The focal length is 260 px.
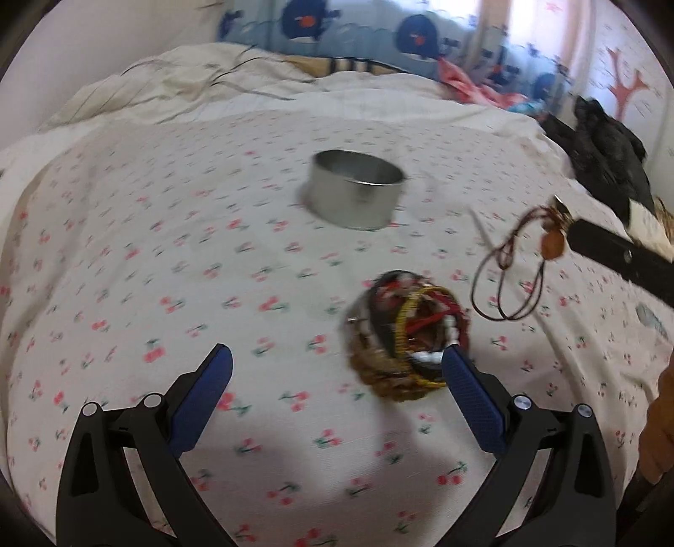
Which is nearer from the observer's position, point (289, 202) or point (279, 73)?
point (289, 202)

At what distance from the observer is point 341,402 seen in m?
0.137

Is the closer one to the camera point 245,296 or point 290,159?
point 245,296

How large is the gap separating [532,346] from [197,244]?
29.9cm

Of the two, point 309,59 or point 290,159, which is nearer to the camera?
point 290,159

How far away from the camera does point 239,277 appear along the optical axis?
0.189 metres

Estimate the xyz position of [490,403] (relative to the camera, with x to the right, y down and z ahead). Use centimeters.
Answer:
(5.1, 4.2, 6.6)

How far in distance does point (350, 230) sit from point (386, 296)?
0.324 ft

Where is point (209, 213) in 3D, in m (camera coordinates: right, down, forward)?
(-0.124, -0.061, 0.232)

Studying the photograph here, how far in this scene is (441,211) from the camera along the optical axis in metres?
0.273

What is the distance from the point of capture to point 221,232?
216 millimetres

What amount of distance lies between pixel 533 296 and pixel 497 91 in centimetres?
125.9

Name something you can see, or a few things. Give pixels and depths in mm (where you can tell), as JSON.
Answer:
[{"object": "round metal tin", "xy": [356, 194], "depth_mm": 221}, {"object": "brown cord bracelet", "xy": [511, 269]}]

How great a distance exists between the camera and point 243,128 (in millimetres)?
412

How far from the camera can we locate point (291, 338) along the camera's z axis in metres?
0.164

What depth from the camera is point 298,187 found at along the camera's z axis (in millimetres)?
284

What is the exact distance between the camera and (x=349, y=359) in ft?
0.524

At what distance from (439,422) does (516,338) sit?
102 millimetres
